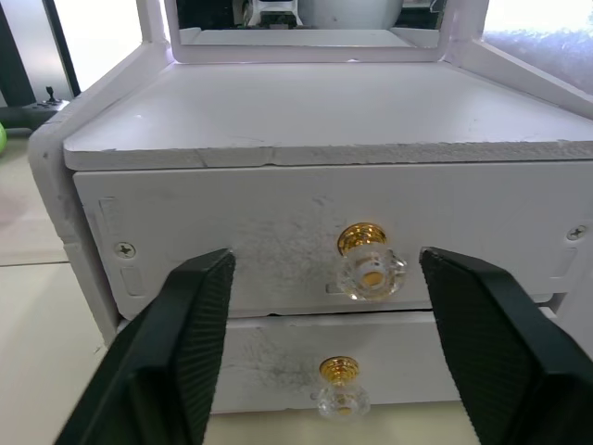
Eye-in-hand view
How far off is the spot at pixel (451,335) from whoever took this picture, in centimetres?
~8.1 cm
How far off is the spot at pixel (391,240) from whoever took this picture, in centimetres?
~9.9 cm
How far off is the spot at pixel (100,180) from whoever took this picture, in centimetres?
~8.8 cm
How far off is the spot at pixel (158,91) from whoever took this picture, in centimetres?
~13.6 cm
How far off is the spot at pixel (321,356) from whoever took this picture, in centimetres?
~12.3 cm
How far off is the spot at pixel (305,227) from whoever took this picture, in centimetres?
~9.6 cm
